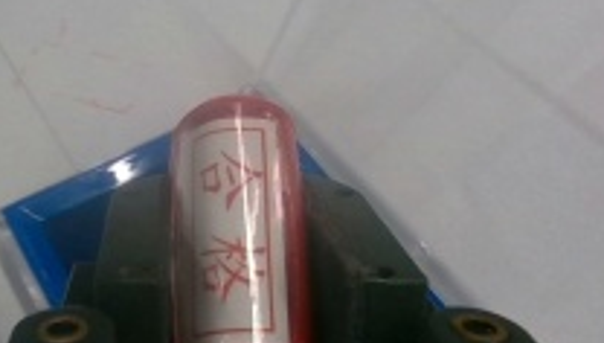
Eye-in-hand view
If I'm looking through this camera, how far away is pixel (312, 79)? 22.4 centimetres
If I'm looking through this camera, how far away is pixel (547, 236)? 20.0 centimetres
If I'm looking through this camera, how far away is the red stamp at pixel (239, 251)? 8.3 centimetres
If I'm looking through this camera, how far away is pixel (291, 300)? 8.2 centimetres
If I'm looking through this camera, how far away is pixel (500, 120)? 19.8 centimetres
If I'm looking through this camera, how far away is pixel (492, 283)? 18.9 centimetres
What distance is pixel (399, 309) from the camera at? 7.4 centimetres
